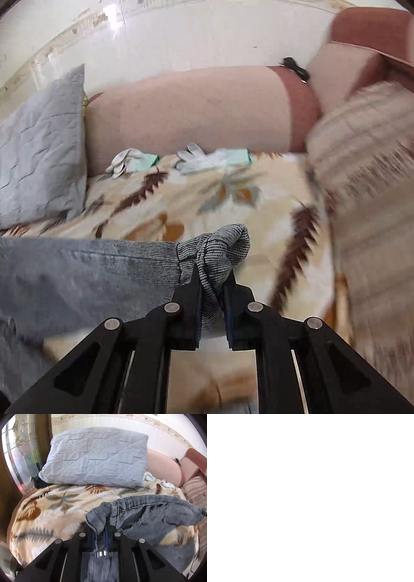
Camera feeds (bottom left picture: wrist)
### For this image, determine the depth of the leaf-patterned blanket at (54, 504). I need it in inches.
12.7

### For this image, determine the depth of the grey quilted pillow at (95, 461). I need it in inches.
13.6

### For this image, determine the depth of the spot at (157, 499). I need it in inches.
6.7

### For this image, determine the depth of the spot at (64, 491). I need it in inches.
14.6

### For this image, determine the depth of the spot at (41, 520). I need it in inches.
10.3

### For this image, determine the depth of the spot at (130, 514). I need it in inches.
6.4

